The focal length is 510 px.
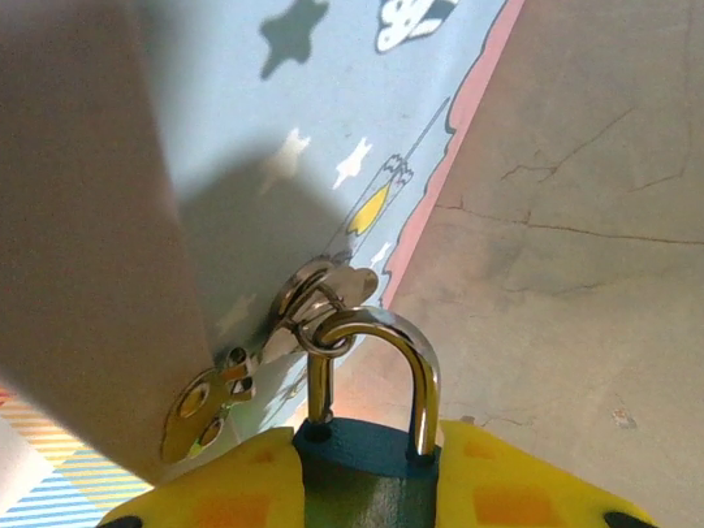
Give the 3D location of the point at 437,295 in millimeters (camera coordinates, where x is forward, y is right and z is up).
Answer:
(134, 23, -8)

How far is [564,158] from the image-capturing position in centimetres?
8.2

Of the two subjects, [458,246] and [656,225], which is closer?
[656,225]

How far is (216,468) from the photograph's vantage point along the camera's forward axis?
0.076 metres

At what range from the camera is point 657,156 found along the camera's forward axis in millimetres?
72

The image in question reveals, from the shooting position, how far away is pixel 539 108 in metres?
0.080

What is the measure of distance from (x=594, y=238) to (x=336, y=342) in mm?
48

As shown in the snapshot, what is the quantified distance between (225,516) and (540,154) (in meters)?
0.073

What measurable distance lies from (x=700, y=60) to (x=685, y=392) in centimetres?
6.5

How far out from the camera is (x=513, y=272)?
0.354 ft

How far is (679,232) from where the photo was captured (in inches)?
3.02

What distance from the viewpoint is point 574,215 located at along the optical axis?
0.289 feet

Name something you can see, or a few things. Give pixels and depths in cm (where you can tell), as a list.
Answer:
- padlock (363, 510): 7.7 cm
- shackle (398, 341)

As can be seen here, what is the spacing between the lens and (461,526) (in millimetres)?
62

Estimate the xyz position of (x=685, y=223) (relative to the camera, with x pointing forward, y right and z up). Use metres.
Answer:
(0.075, 0.050, 0.006)

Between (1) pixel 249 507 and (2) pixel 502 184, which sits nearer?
(1) pixel 249 507

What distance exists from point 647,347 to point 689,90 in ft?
0.169

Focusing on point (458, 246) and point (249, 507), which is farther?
point (458, 246)
